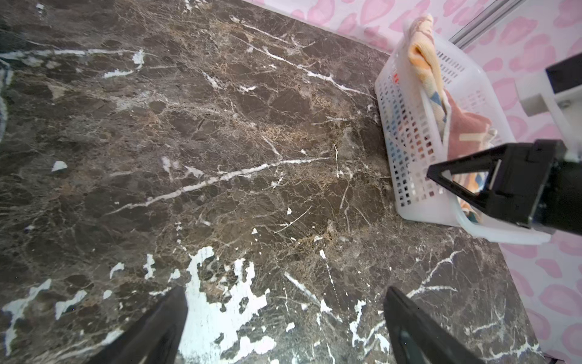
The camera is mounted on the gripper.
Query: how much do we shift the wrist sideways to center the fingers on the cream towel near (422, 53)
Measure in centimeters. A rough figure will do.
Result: 20 cm right.
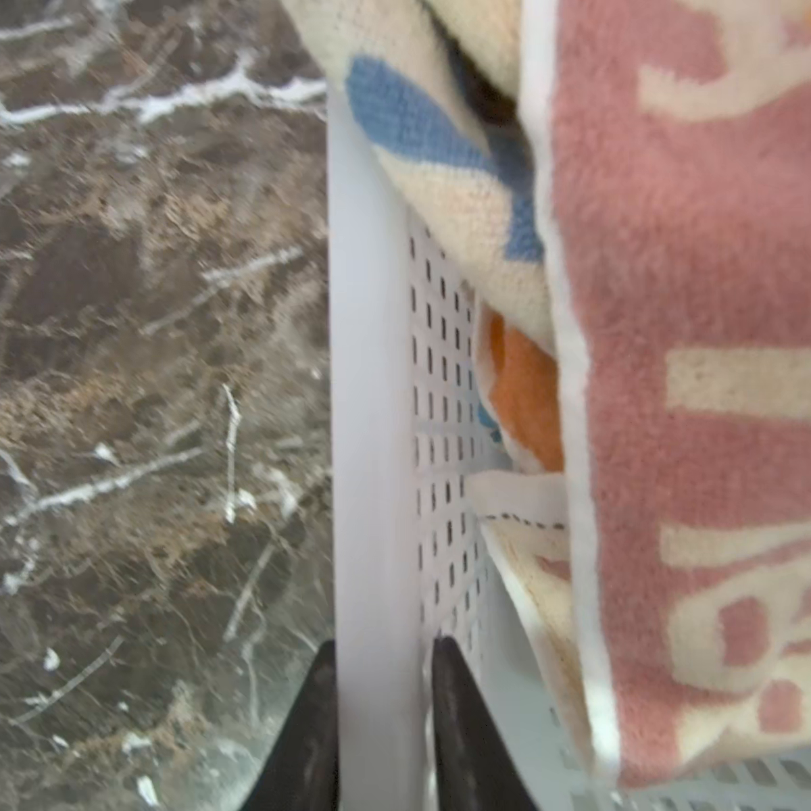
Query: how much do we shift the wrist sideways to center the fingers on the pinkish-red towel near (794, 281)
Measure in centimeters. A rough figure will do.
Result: 6 cm right.
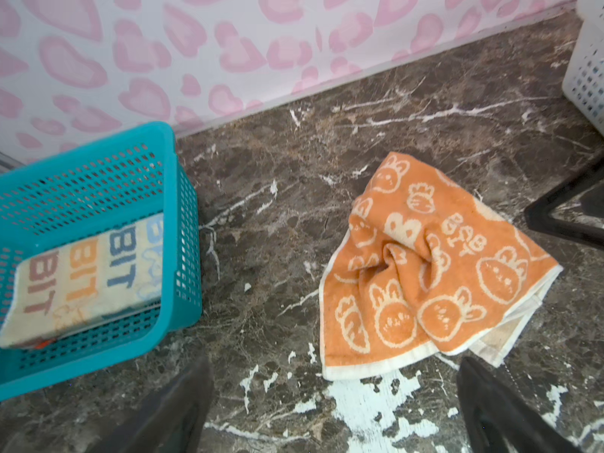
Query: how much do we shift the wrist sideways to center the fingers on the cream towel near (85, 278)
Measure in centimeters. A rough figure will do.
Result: 34 cm left.
